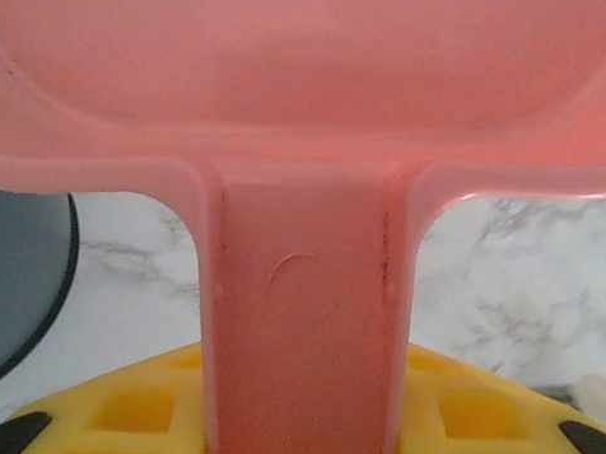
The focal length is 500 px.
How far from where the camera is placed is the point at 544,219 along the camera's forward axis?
552 mm

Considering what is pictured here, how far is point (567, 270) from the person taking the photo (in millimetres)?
540

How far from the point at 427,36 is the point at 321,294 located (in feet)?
0.25

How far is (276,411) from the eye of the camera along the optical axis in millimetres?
67

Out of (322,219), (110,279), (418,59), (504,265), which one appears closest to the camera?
(322,219)

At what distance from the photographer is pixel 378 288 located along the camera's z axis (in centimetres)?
6.4

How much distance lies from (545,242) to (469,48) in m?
0.49

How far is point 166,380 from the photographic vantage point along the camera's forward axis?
75 millimetres

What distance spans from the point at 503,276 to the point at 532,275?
0.04 meters

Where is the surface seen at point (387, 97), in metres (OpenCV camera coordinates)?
(0.020, -0.030, 0.115)

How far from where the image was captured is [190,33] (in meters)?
0.11

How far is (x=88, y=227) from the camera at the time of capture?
14.82 inches

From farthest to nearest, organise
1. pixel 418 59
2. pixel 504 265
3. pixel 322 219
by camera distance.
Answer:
pixel 504 265
pixel 418 59
pixel 322 219

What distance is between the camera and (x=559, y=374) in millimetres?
490

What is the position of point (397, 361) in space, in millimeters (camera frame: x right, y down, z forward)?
(12, 17, 65)

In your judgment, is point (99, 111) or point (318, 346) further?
point (99, 111)

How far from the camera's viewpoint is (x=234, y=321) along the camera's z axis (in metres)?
0.06

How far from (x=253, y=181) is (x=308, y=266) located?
13 millimetres

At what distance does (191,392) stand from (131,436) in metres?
0.01

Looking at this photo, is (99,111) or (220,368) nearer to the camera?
(220,368)

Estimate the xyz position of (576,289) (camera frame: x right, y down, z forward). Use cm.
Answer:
(29.2, 6.7, 53.4)

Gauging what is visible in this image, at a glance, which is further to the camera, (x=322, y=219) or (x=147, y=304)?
(x=147, y=304)
